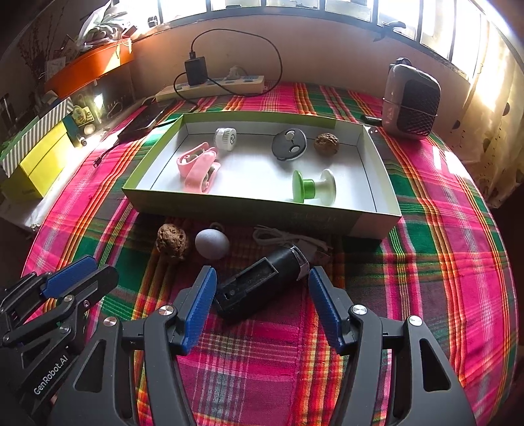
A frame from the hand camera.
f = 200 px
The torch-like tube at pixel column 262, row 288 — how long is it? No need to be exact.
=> Roughly 7 centimetres at its longest.
